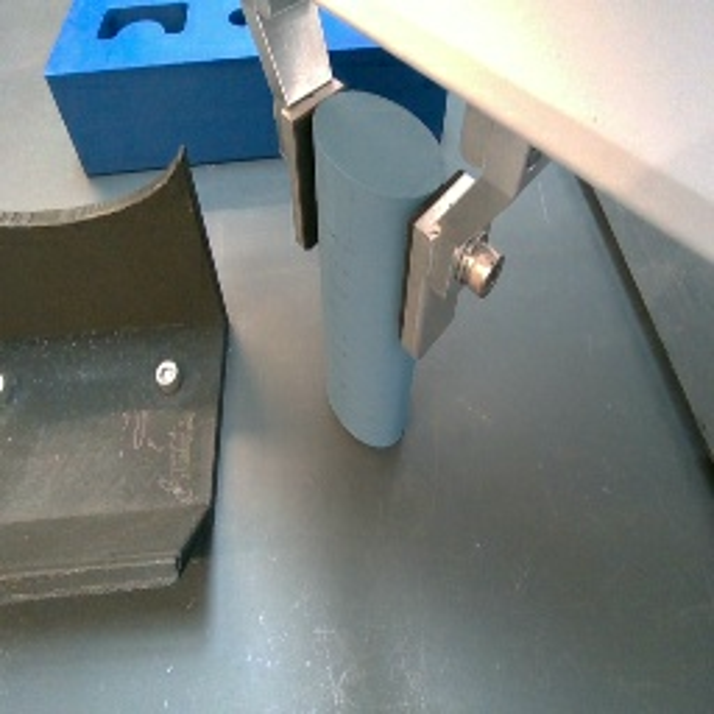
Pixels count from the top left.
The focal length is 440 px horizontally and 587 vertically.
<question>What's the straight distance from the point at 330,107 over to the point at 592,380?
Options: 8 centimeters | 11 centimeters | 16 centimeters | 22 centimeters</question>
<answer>16 centimeters</answer>
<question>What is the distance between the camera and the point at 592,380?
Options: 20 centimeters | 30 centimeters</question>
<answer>20 centimeters</answer>
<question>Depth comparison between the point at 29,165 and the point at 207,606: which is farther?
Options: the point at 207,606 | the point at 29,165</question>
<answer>the point at 29,165</answer>
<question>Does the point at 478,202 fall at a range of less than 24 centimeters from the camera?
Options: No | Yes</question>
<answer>Yes</answer>
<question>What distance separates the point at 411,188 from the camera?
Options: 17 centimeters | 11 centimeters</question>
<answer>11 centimeters</answer>
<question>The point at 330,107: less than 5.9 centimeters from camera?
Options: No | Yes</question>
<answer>No</answer>
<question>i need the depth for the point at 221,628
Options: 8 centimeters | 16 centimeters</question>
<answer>16 centimeters</answer>
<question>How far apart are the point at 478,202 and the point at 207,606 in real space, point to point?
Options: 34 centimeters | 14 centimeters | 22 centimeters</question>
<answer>14 centimeters</answer>
